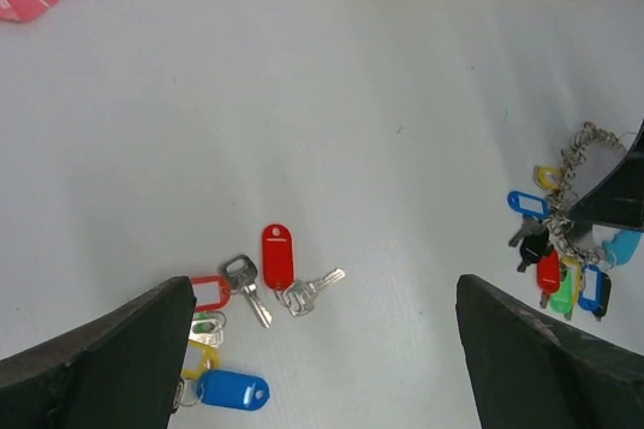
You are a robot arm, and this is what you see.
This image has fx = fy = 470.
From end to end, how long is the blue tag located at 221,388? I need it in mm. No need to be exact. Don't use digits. forty-eight millimetres
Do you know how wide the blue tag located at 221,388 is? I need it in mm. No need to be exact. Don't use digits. twenty-two millimetres
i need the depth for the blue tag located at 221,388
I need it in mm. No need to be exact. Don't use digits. two hundred ninety-three millimetres
